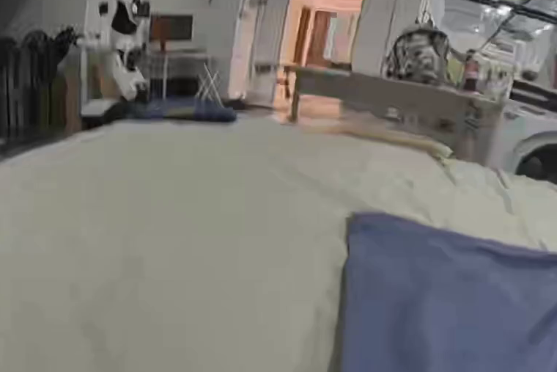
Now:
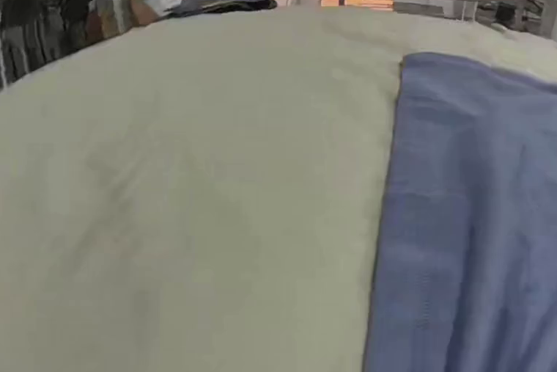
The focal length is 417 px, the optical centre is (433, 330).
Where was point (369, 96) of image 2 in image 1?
[323, 268]
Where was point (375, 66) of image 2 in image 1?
[328, 225]
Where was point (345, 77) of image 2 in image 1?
[302, 240]
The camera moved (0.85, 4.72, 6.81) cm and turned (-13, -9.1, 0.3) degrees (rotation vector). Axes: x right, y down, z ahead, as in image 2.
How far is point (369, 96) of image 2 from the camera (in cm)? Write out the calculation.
Match in image 1: (323, 268)
Lens distortion: too large to triangulate
Depth by eye ≈ 31.2 cm
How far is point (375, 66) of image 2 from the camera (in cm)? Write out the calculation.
Match in image 1: (328, 225)
Lens distortion: too large to triangulate
Depth by eye ≈ 37.7 cm
